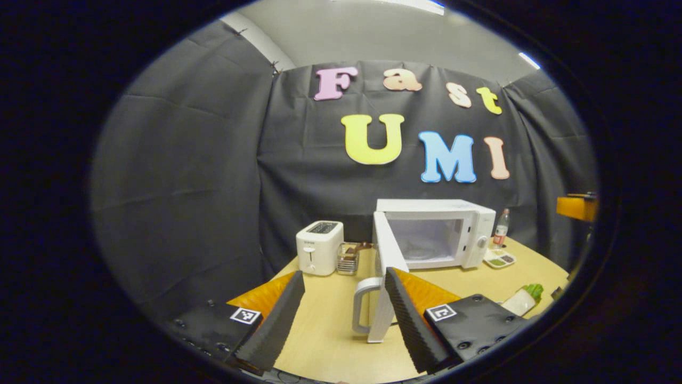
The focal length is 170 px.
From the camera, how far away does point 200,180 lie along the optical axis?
1.766 feet

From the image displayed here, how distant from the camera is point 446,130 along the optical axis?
2.657 ft

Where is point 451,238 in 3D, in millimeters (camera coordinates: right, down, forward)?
(413, 186, 532)

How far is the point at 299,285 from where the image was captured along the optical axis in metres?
0.125

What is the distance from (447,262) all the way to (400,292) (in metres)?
0.561

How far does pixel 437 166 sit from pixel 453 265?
591mm

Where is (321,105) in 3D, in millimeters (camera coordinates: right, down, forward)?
(-131, -630, 916)

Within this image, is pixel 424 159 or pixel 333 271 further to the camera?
pixel 424 159

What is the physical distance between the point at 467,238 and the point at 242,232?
1.007m

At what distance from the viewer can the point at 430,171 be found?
32.58 inches

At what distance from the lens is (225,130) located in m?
0.656

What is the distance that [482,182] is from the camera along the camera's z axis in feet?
2.507

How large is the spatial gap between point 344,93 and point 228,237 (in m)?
1.144

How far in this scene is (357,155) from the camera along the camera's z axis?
0.878 meters

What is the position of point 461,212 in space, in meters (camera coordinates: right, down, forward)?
(0.386, 0.065, 0.453)

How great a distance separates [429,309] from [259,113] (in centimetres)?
120.7

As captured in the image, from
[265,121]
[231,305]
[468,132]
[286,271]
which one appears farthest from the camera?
[265,121]

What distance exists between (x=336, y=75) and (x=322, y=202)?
3.297ft

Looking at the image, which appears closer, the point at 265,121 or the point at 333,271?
the point at 333,271

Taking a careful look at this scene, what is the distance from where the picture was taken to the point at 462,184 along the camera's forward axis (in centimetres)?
79.5

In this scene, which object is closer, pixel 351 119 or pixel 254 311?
pixel 254 311

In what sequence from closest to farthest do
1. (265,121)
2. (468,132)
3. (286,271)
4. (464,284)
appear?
(464,284) → (286,271) → (468,132) → (265,121)

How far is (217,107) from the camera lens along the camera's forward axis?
1.848ft
